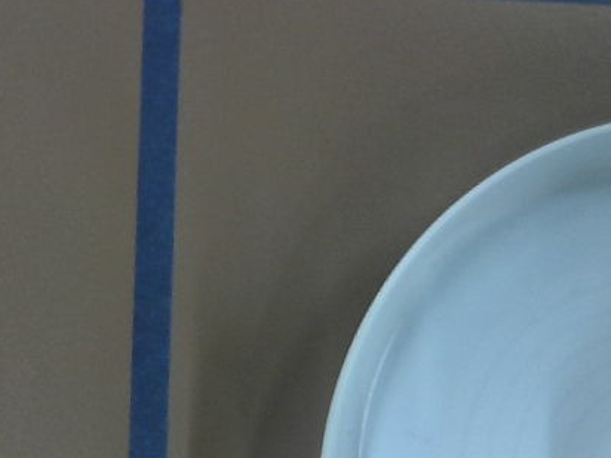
What is the distance between the camera and pixel [199, 147]? [cm] A rough figure will do. Digits only.
19
From the camera, how far is pixel [235, 82]? [cm] A rough figure will do. Digits only.
19
What's the depth of pixel [2, 252] in this frame? [cm] A rough figure will do. Digits only.
18
Estimate the camera's range to pixel [436, 446]. [cm] A rough figure will do. Digits only.
19
